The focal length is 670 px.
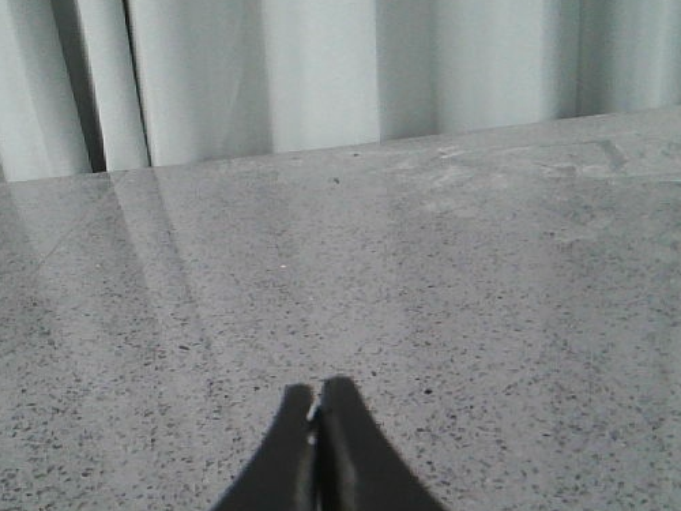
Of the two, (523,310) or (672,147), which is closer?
(523,310)

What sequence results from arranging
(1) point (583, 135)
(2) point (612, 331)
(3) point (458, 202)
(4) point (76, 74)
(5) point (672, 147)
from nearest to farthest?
1. (2) point (612, 331)
2. (3) point (458, 202)
3. (5) point (672, 147)
4. (1) point (583, 135)
5. (4) point (76, 74)

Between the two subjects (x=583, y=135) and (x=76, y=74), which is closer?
(x=583, y=135)

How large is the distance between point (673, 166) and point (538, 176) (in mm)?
95

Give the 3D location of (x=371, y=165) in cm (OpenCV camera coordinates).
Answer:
(2.7, -8.0, 59.5)

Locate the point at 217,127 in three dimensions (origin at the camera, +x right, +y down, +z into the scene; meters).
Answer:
(-0.123, -0.128, 0.667)

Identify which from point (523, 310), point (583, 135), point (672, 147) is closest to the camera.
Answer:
point (523, 310)

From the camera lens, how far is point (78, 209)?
22.22 inches

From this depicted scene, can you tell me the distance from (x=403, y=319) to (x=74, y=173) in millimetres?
461

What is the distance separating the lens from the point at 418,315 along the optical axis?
1.123 feet

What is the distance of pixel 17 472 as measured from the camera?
261 mm

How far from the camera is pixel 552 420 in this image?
0.26m

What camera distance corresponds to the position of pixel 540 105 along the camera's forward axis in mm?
666

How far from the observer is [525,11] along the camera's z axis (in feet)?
2.06

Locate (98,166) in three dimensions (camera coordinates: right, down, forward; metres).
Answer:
(-0.251, -0.092, 0.688)

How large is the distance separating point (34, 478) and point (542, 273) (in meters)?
0.27

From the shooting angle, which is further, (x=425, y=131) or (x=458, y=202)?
(x=425, y=131)

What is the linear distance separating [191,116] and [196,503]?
1.587 ft

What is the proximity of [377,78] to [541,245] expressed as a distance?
30.5 centimetres

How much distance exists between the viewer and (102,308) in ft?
1.26

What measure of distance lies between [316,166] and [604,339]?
13.94 inches

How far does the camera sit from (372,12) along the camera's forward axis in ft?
2.03

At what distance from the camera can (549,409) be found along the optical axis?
26.6 cm
